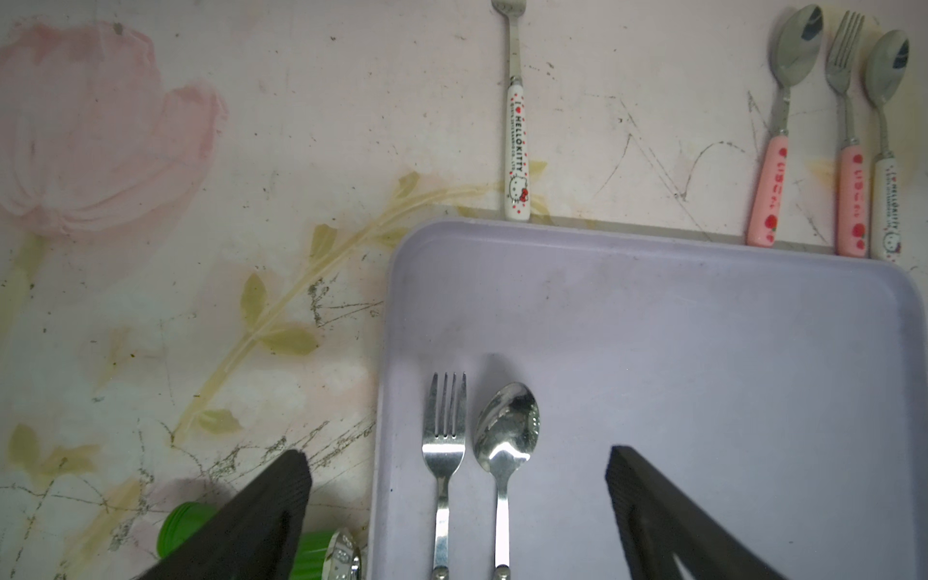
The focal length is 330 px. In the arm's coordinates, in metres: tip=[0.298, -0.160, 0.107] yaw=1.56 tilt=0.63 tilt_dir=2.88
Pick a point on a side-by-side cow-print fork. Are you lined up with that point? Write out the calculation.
Side-by-side cow-print fork: at (445, 442)
Going straight down, the gripper lands at: (432, 404)
Gap right in the picture ≈ 0.008 m
Gap up in the picture ≈ -0.020 m
Picture right, in the arm's axes = (cos(yaw), sin(yaw)) = (cos(1.56), sin(1.56)) = (0.011, 1.000)
Picture up, in the arm's axes = (-sin(yaw), cos(yaw)) = (-1.000, 0.011)
Move = gap right × picture right + gap up × picture up = 0.008 × (0.011, 1.000) + (-0.020) × (-1.000, 0.011) = (0.020, 0.008) m
Goal = tip + move = (0.298, -0.160) + (0.020, 0.008) = (0.318, -0.152) m
Length of the move = √(0.020² + 0.008²) = 0.022 m
Lined up (within 0.02 m)? 0.022 ≥ 0.02, so no
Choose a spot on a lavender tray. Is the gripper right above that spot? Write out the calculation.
Lavender tray: at (702, 376)
Going straight down, the gripper lands at: (432, 404)
Gap right in the picture ≈ 0.178 m
Gap up in the picture ≈ 0.008 m
Picture right, in the arm's axes = (cos(yaw), sin(yaw)) = (cos(1.56), sin(1.56)) = (0.011, 1.000)
Picture up, in the arm's axes = (-sin(yaw), cos(yaw)) = (-1.000, 0.011)
Move = gap right × picture right + gap up × picture up = 0.178 × (0.011, 1.000) + 0.008 × (-1.000, 0.011) = (-0.006, 0.178) m
Goal = tip + move = (0.298, -0.160) + (-0.006, 0.178) = (0.292, 0.018) m
Length of the move = √((-0.006)² + 0.178²) = 0.178 m
Lined up (within 0.02 m)? 0.178 ≥ 0.02, so no
